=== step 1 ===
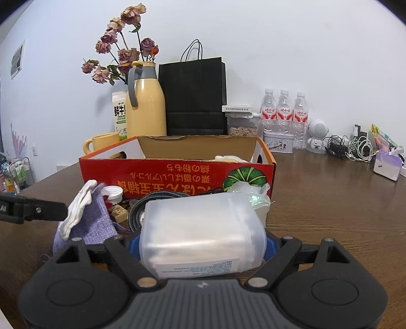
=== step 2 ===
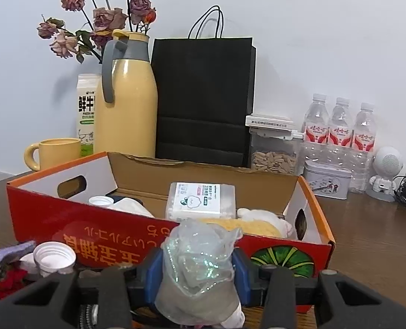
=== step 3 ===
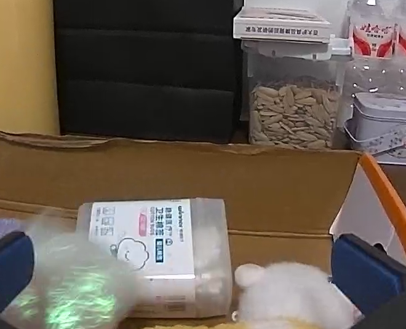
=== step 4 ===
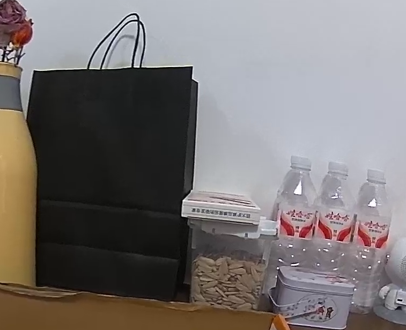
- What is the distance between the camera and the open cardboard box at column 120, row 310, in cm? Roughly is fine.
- The open cardboard box at column 120, row 310 appears at a camera distance of 33cm.
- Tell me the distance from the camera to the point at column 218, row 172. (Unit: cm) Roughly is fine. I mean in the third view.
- Relative to the camera, the point at column 218, row 172 sits at a depth of 32cm.
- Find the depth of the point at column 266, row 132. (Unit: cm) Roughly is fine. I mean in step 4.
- Relative to the camera, the point at column 266, row 132 sits at a depth of 64cm.
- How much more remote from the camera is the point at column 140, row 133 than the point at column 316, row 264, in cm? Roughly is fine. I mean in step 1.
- Relative to the camera, the point at column 140, row 133 is deeper than the point at column 316, row 264 by 50cm.
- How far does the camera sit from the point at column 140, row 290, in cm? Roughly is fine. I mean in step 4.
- The point at column 140, row 290 sits 53cm from the camera.
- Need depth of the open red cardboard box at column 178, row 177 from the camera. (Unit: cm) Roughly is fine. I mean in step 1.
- The range from the camera to the open red cardboard box at column 178, row 177 is 26cm.
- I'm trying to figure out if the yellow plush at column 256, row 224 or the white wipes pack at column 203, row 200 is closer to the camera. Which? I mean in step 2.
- Of the yellow plush at column 256, row 224 and the white wipes pack at column 203, row 200, the shallower in depth is the yellow plush.
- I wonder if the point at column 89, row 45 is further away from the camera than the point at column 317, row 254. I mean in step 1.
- Yes.
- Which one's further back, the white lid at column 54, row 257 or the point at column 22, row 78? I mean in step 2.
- Comparing how far the white lid at column 54, row 257 and the point at column 22, row 78 are from the camera, the farther is the point at column 22, row 78.
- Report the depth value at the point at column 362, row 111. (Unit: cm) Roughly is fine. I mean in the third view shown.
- The distance between the lens and the point at column 362, row 111 is 47cm.
